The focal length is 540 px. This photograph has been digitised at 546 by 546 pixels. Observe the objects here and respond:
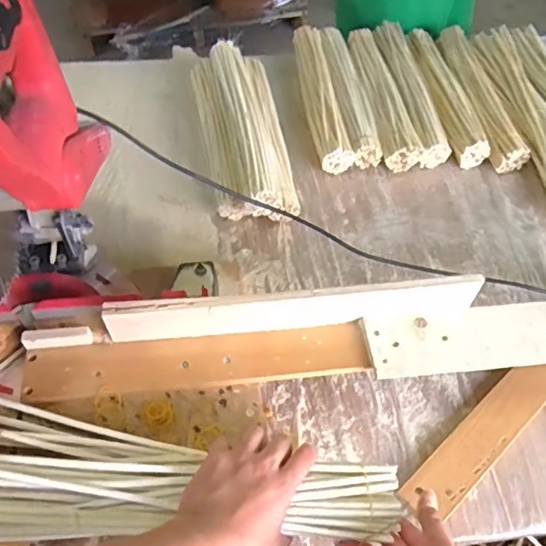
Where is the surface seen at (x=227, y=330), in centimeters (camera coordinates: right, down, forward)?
(-5.1, 6.5, 61.9)

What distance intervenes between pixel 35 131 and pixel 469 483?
2.021 ft

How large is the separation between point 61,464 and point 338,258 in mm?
509

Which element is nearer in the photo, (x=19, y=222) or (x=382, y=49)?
(x=19, y=222)

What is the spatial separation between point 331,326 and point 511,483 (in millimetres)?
303

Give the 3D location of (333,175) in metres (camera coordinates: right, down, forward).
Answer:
(0.109, -0.175, 0.974)

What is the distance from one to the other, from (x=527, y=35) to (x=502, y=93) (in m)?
0.214

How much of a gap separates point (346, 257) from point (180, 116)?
17.97 inches

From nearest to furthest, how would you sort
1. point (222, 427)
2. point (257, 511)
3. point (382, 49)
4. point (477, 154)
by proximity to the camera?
point (257, 511) → point (222, 427) → point (477, 154) → point (382, 49)

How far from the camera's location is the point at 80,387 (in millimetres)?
590

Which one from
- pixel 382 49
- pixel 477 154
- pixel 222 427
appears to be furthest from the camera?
pixel 382 49

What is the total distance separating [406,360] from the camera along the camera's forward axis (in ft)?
2.025

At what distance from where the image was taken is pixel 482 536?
645mm

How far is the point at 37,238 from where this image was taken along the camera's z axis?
68.4 centimetres

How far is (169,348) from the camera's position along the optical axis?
2.015 feet

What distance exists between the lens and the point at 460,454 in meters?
0.683

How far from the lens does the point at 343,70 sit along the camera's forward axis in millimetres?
1089

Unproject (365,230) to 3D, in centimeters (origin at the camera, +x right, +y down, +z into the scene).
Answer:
(15.5, -7.1, 90.8)

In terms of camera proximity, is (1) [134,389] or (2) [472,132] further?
(2) [472,132]

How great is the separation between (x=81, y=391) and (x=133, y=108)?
673 mm

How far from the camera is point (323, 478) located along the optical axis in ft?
1.690

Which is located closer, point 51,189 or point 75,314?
point 51,189

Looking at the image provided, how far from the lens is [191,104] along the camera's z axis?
1059 millimetres
